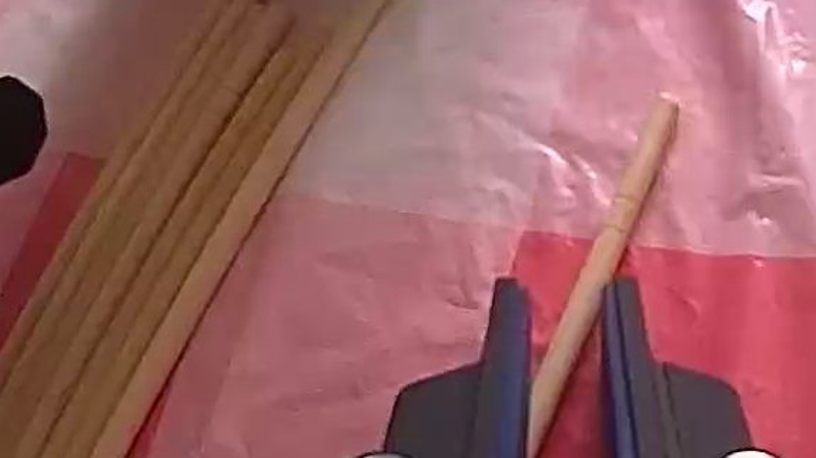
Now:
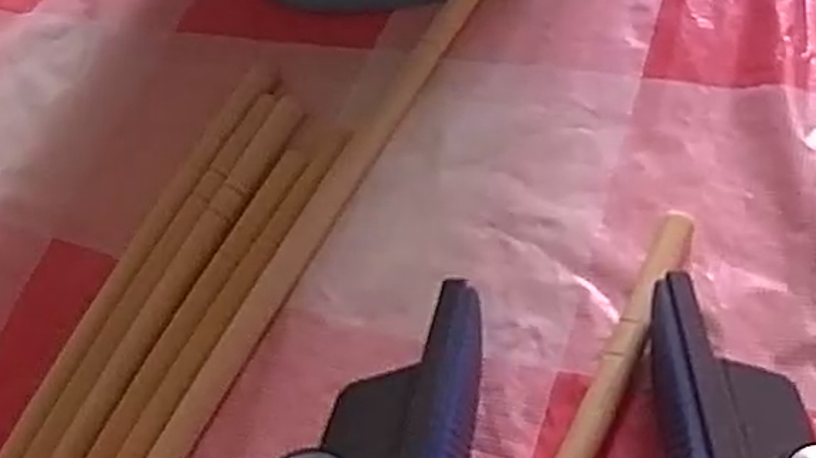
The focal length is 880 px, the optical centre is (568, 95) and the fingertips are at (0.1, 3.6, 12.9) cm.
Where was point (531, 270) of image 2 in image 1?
[498, 140]
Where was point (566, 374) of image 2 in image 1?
[531, 231]
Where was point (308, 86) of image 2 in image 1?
out of view
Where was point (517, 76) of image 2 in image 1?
out of view
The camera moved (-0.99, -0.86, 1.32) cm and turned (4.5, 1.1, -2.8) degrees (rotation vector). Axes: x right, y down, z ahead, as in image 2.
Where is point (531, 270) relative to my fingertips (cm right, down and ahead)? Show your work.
Match in image 1: (498, 140)
Lens distortion: small
Corrected for the turn = (498, 140) rotated by (-4.5, -1.1, 2.8) degrees = (477, 206)
Shift in y = 206 - 270 = -64 px
Pixels from centre = 206 - 95 = 111 px
Depth = (focal length * move down - pixels from centre * move ahead) / shift = (880 * (-0.86) - 111 * 1.32) / (-64) = (-756.8 - 146.52) / (-64) = -903.32 / (-64) = 14.1 cm
Right of the camera = (x - centre x) * depth / focal length = (531 - 568) * 14.1 / 880 = -0.6 cm
Down from the camera = (y - centre y) * depth / focal length = (270 - 95) * 14.1 / 880 = 2.8 cm
From the fingertips = (right, down, depth) - fingertips = (-0.6, 2.8, 14.1) - (0.1, 3.6, 12.9) = (-0.7, -0.8, 1.2) cm
Between the fingers? maybe
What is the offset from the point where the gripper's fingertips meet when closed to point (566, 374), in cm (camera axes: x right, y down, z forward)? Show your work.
Match in image 1: (531, 231)
Lens distortion: too large to triangulate
Depth by eye ≈ 12.6 cm
Right of the camera = (x - centre x) * depth / focal length = (566 - 568) * 12.6 / 880 = 0.0 cm
Down from the camera = (y - centre y) * depth / focal length = (374 - 95) * 12.6 / 880 = 4.0 cm
From the fingertips = (right, down, depth) - fingertips = (0.0, 4.0, 12.6) - (0.1, 3.6, 12.9) = (-0.1, 0.4, -0.3) cm
Between the fingers? yes
